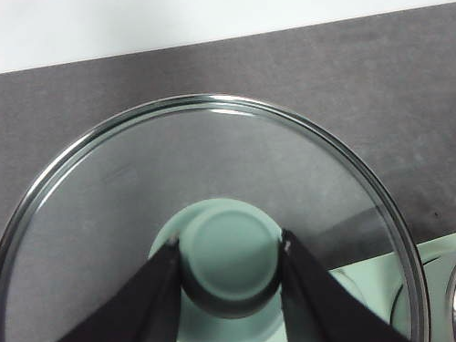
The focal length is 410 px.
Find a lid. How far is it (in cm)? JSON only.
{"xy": [130, 181], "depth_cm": 17.0}
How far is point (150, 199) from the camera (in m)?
0.175
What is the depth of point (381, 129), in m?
0.504
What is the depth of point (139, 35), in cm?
49.6
